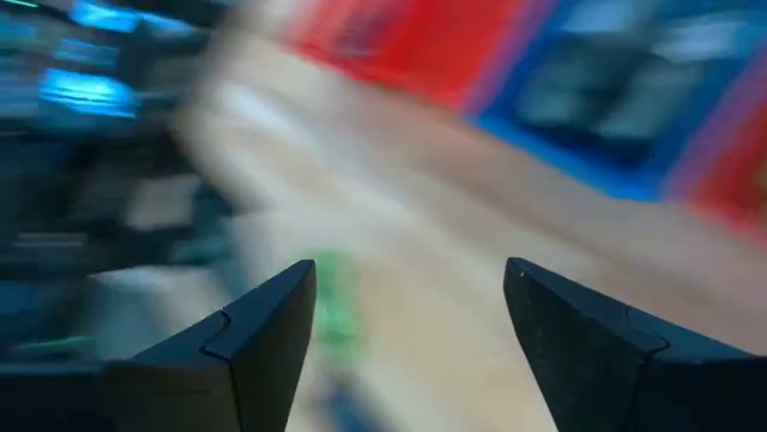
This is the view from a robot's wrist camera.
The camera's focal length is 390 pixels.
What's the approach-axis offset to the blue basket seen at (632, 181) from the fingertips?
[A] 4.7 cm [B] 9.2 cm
B
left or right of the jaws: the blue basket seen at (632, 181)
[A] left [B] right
B
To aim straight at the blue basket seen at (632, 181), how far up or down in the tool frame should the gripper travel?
0.3 cm up
